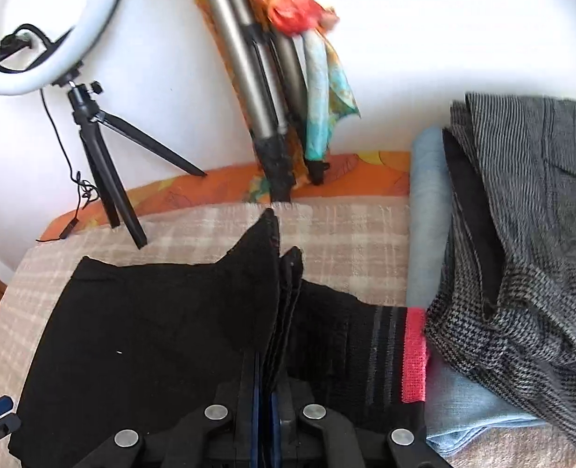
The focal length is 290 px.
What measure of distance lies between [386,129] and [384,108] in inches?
0.99

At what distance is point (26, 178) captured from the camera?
1.466 feet

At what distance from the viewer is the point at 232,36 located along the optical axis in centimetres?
17.3

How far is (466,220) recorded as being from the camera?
141mm

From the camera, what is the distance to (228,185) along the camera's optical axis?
0.338m

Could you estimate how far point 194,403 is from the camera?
140mm

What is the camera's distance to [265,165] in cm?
23.9

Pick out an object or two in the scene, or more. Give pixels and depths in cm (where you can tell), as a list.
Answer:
- ring light (40, 26)
- grey houndstooth garment (535, 260)
- pants (161, 330): 18.1 cm
- pink band (413, 353)

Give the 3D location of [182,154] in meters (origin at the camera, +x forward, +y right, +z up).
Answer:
(0.361, -0.135, 0.109)

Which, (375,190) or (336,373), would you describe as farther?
(375,190)

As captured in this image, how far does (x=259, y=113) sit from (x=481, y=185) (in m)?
0.165

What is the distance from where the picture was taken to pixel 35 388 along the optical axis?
0.559 feet

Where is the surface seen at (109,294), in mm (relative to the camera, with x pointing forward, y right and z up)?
(220, -158, -49)

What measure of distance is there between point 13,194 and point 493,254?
90.1 cm

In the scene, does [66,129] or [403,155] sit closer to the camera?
[403,155]

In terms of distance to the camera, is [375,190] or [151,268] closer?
[151,268]

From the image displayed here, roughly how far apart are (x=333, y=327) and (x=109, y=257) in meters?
0.291

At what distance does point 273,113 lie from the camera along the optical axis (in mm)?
222
